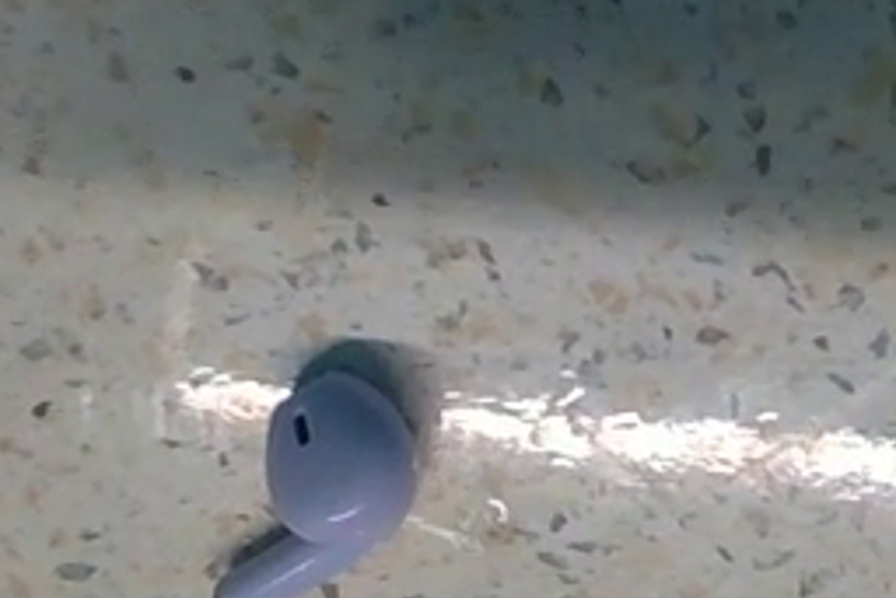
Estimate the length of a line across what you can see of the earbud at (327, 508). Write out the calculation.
Real size ≈ 1.3 cm
Edge pixels: (270, 490), (393, 530)
Size in the image = √((393 - 270)² + (530 - 490)²) = 129 px
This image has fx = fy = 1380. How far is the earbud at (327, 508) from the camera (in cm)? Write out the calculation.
Distance from the camera = focal length × real size / size in the image = 1380 × 1.3 / 129 = 13.9 cm
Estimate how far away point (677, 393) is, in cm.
13.7
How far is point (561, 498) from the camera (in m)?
0.142
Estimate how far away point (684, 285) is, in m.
0.133
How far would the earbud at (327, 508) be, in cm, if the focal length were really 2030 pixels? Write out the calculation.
Distance from the camera = focal length × real size / size in the image = 2030 × 1.3 / 129 = 20.5 cm
